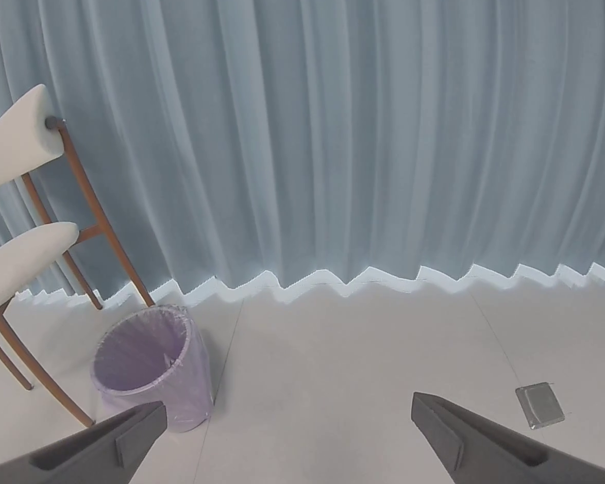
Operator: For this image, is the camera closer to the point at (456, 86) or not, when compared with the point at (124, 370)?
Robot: No.
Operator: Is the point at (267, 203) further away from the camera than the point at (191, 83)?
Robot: Yes.
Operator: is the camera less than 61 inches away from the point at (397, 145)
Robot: Yes.
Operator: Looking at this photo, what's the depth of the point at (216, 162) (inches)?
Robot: 28.6 inches.
